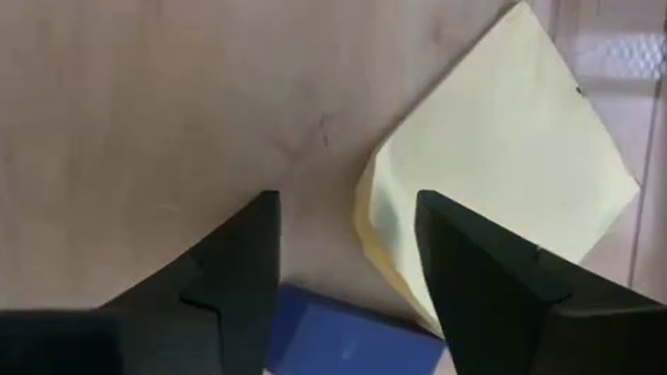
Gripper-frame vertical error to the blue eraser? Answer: 1.1 inches down.
